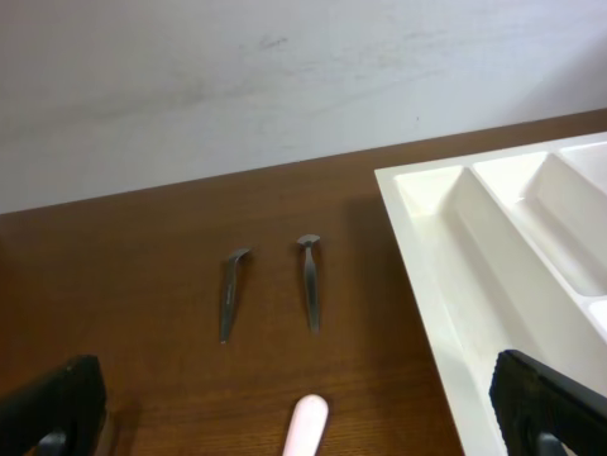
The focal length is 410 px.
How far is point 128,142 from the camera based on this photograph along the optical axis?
1.981ft

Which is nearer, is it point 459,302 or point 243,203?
point 459,302

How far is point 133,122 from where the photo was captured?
58.9 cm

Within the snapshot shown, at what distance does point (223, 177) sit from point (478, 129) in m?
0.380

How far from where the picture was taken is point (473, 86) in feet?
1.861

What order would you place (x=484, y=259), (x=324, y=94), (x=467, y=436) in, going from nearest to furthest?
1. (x=467, y=436)
2. (x=484, y=259)
3. (x=324, y=94)

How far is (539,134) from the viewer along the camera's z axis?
0.545 metres

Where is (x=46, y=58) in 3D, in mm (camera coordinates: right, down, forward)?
(-347, -228, 547)

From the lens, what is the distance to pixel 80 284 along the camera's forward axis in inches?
17.48

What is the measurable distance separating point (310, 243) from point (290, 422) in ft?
0.646

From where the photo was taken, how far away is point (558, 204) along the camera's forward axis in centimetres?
39.2

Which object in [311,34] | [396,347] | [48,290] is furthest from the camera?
[311,34]

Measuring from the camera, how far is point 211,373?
30.9 centimetres

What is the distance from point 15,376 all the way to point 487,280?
404 mm

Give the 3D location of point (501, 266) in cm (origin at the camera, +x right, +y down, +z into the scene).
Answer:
(16.1, 3.1, 33.4)

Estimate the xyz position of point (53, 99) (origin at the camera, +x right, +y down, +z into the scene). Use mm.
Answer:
(-352, -181, 573)

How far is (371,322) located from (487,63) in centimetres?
42.1

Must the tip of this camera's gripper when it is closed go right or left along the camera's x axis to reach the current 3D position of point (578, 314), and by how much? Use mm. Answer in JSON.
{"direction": "right", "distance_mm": 161}

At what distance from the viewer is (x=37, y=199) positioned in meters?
0.649

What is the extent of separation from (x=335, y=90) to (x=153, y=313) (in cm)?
37.7

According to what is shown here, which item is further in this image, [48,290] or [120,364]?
[48,290]

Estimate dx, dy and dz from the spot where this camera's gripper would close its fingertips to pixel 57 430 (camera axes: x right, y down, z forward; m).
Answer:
(-0.046, 0.005, -0.017)

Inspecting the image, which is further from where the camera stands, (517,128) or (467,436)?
(517,128)

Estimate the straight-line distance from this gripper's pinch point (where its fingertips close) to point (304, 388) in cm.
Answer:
20.4

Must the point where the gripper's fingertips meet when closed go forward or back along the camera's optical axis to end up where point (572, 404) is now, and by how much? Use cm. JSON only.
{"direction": "back", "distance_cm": 2.6}

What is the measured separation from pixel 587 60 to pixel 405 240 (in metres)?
0.449

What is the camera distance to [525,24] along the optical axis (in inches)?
20.79
